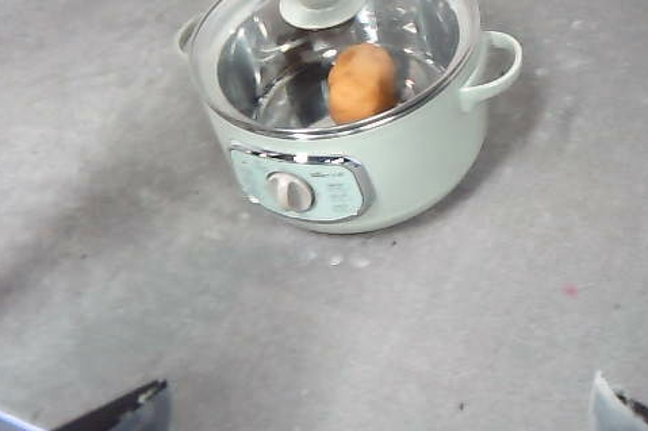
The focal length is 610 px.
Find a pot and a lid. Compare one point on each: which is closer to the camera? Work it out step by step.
Pot: pixel (355, 158), depth ≈ 45.9 cm
Lid: pixel (397, 26), depth ≈ 56.9 cm
Compare the depths: 45.9 < 56.9
Closer to the camera: pot
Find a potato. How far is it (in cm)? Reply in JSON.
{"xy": [360, 83], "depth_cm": 51.9}
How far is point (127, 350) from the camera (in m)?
0.53
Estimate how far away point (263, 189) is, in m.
0.50
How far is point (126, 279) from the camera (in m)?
0.57
